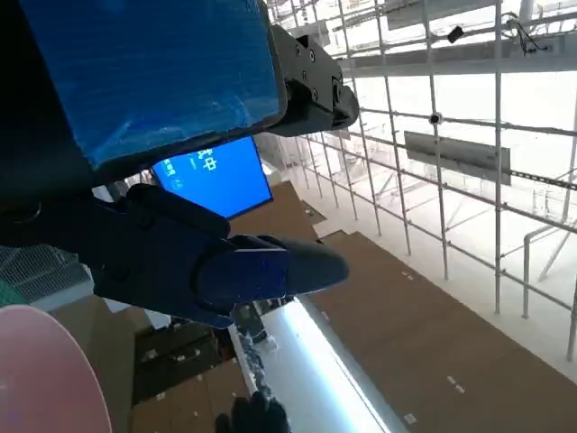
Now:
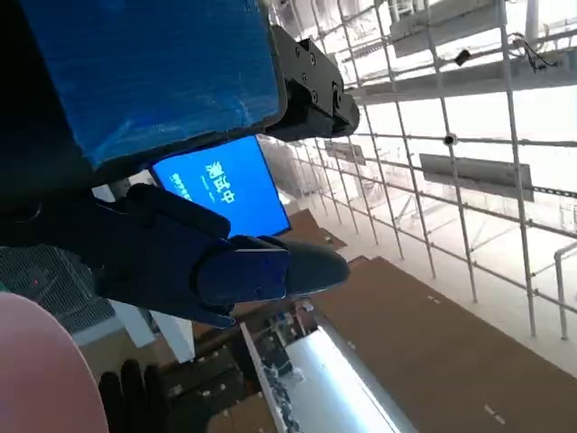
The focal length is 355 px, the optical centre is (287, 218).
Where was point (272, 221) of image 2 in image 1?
[254, 192]
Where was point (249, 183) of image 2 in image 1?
[232, 152]
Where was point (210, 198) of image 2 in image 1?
[191, 165]
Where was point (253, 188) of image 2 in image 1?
[236, 157]
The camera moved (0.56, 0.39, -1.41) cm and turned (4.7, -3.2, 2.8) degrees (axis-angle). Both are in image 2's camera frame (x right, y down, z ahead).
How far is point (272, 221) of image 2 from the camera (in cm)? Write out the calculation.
Same point in image 1: (254, 192)
Lens distortion: small
Corrected for the turn = (254, 192) rotated by (-4.7, 3.2, -2.8) degrees = (273, 222)
Disparity in x = 273 - 272 = 1 px, too small to triangulate
Depth: about 136.1 cm
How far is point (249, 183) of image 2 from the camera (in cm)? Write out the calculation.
Same point in image 1: (232, 152)
Lens distortion: small
Corrected for the turn = (232, 152) rotated by (-4.7, 3.2, -2.8) degrees = (250, 184)
Disparity in x = 250 - 249 = 1 px, too small to triangulate
Depth: about 127.2 cm
